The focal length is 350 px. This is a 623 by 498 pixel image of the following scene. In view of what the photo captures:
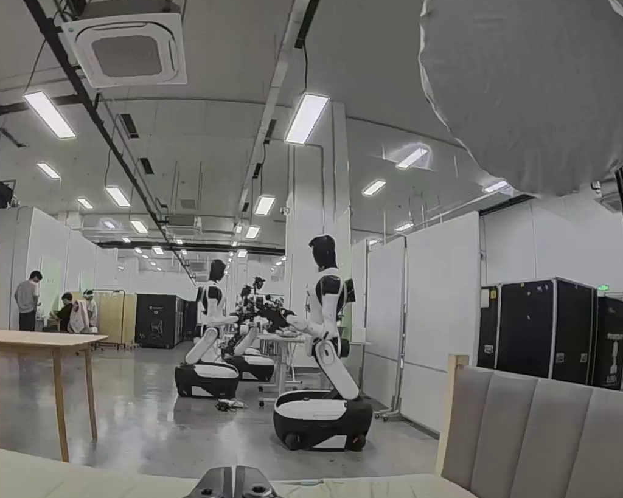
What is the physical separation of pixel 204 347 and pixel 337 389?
1.767 meters

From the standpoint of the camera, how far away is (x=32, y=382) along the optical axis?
3.094m

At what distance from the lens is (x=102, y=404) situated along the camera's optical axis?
8.872 feet

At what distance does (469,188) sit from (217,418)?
798.6 centimetres

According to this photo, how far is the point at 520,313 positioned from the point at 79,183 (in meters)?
8.591

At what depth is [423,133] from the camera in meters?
7.330

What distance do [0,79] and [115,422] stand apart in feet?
20.207

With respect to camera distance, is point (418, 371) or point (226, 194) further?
point (226, 194)

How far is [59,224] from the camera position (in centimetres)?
627.6

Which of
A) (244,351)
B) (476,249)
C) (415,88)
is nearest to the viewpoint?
(476,249)

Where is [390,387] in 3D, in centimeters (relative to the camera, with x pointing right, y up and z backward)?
(84.3, -134.3, -326.8)

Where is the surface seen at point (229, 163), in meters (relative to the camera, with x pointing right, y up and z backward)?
(-1.929, 2.173, -8.312)

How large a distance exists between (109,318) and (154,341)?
3.654ft

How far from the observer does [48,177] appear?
640.3 cm

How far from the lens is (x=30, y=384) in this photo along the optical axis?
302.3 cm

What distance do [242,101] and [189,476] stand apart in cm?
635.2

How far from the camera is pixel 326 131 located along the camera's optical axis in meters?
6.574

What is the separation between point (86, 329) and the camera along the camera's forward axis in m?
5.419

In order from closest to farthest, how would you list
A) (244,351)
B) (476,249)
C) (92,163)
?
(476,249)
(244,351)
(92,163)

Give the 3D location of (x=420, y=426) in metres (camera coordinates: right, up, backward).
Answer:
(1.044, -1.510, -2.743)

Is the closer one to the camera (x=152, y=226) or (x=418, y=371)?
(x=418, y=371)

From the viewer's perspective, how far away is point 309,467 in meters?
1.836

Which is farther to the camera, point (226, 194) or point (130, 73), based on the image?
point (226, 194)
